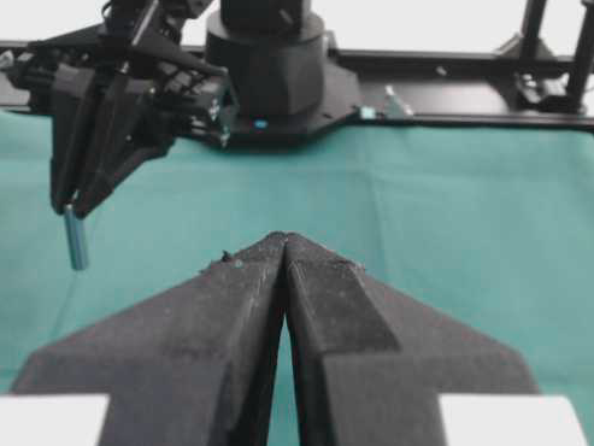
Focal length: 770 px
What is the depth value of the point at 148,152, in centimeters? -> 42.1 cm from the camera.
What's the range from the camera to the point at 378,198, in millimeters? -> I'd estimate 646 mm.
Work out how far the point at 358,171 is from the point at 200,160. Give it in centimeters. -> It comes to 14.0 cm.
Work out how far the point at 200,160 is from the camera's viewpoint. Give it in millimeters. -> It's about 681 mm away.
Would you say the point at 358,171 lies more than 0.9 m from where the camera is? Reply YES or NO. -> NO
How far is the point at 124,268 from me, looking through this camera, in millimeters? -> The depth is 561 mm.
